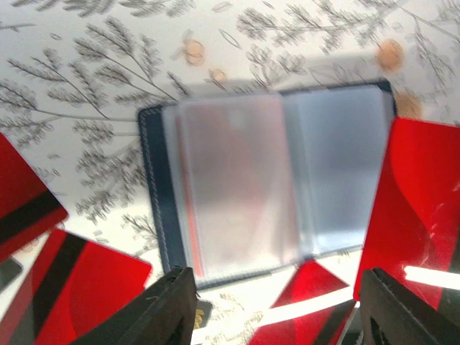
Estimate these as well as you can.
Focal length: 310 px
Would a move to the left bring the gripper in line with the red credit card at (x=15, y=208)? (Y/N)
Y
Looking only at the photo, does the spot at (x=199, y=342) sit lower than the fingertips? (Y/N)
Y
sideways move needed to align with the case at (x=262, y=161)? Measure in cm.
left 0.9 centimetres
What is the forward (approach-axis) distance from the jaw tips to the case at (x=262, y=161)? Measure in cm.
around 8.6 centimetres
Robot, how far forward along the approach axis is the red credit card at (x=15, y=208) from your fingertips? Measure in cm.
around 5.6 centimetres
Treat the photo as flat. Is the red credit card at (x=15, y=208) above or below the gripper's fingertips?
above
